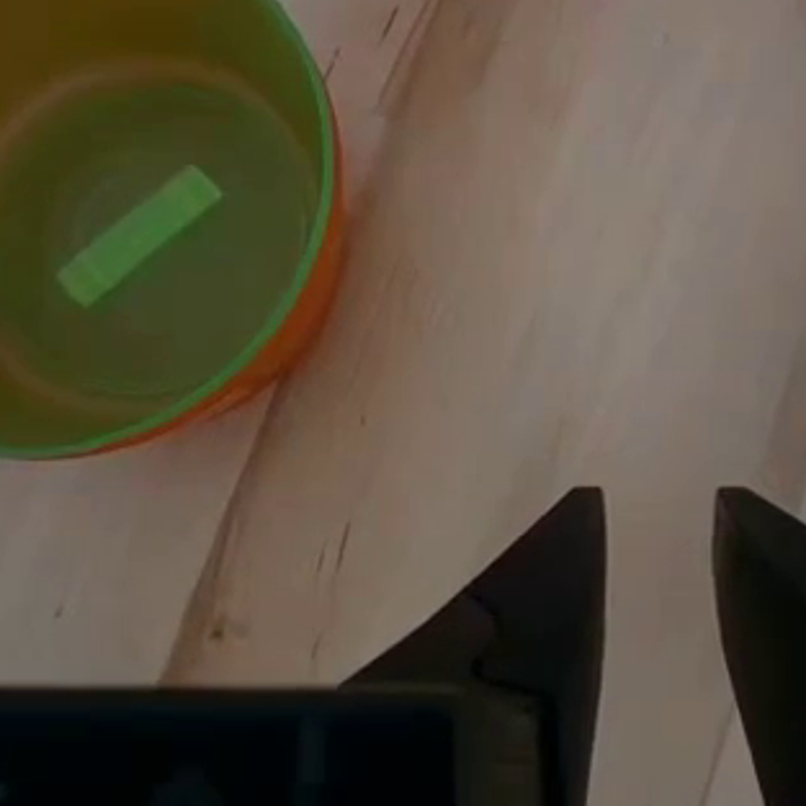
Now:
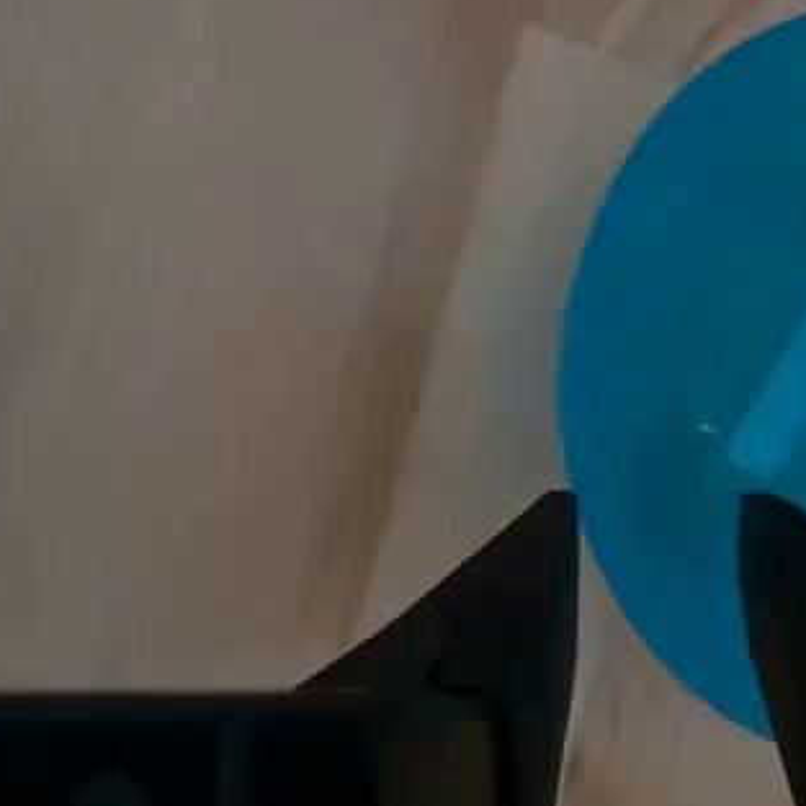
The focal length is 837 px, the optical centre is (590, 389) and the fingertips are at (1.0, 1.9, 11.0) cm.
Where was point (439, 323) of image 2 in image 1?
out of view
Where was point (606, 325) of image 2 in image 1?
out of view
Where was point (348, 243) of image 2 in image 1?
[755, 397]
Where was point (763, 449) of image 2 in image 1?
out of view
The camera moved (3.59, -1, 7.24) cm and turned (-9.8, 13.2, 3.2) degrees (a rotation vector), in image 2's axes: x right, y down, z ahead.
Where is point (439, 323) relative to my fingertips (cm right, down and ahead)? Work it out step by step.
Same point in image 1: out of view, so can't triangulate
Estimated depth ≈ 16.0 cm
Right of the camera = (x - centre x) · depth / focal length = (439 - 590) · 16.0 / 837 = -2.9 cm
Down from the camera = (y - centre y) · depth / focal length = (323 - 389) · 16.0 / 837 = -1.3 cm
Offset = (right, down, depth) - fingertips = (-2.9, -1.3, 16.0) - (1.0, 1.9, 11.0) = (-3.9, -3.2, 5.0) cm
Between the fingers? no
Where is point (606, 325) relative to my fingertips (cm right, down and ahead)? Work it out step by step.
Same point in image 1: out of view, so can't triangulate
Estimated depth ≈ 16.2 cm
Right of the camera = (x - centre x) · depth / focal length = (606 - 590) · 16.2 / 837 = 0.3 cm
Down from the camera = (y - centre y) · depth / focal length = (325 - 389) · 16.2 / 837 = -1.2 cm
Offset = (right, down, depth) - fingertips = (0.3, -1.2, 16.2) - (1.0, 1.9, 11.0) = (-0.7, -3.1, 5.2) cm
Between the fingers? no
